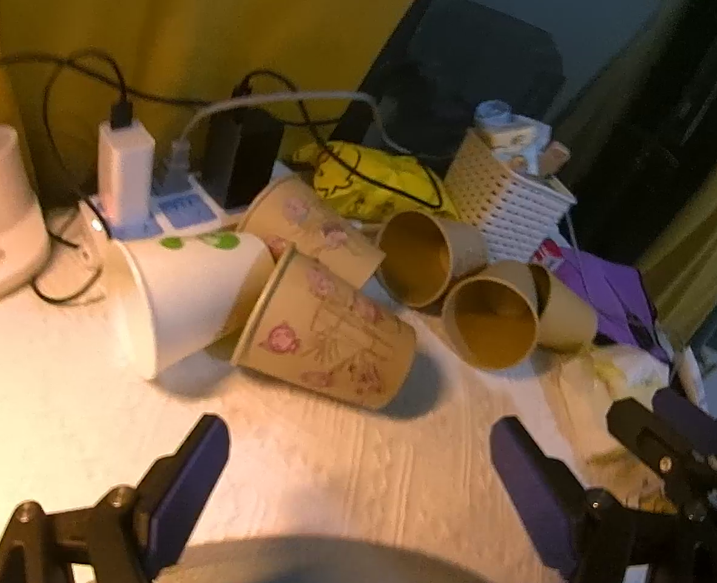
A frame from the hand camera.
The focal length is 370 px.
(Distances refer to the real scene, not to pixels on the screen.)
**Question:** Kindly provide the distance between the spot at (512, 51) and the spot at (77, 242).
**Answer:** 665 mm

**Question:** Along the viewing direction, how far away is the spot at (512, 51)?
**Answer:** 502 mm

**Question:** How much farther off is the spot at (480, 366) than the spot at (107, 297)?
**Answer:** 76 mm

**Question:** does the spot at (186, 292) exceed 300 mm in distance from the camera
Yes or no?
**Answer:** no

**Question:** I'd like the distance from the camera to the spot at (596, 472).
**Answer:** 241 mm

